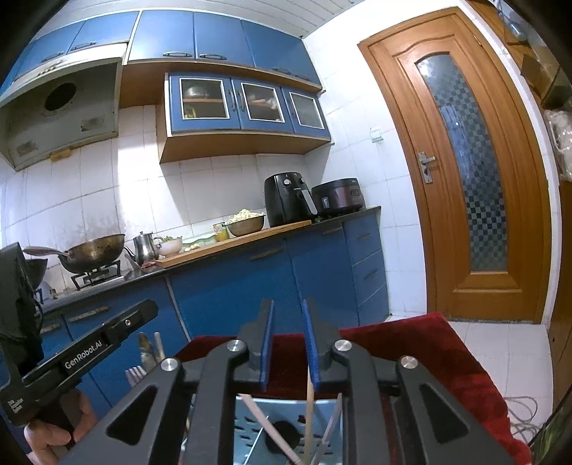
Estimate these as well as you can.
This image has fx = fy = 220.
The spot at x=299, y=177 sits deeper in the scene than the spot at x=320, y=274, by 0.191 m.
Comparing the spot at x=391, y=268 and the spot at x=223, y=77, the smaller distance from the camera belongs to the spot at x=223, y=77.
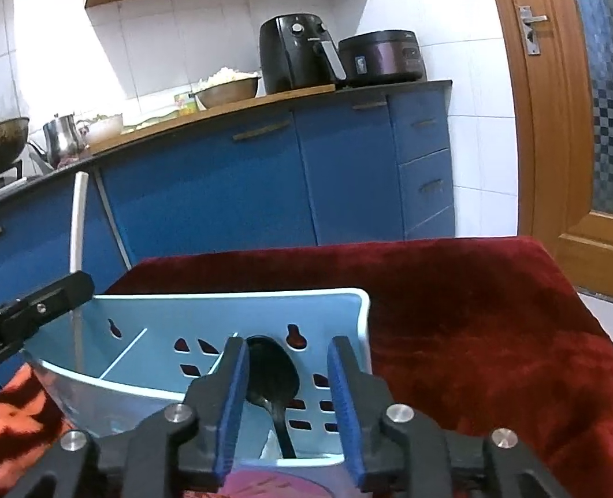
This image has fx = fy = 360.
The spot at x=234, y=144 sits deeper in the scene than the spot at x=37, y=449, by 0.538 m.
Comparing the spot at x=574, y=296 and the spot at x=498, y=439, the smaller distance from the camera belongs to the spot at x=498, y=439.
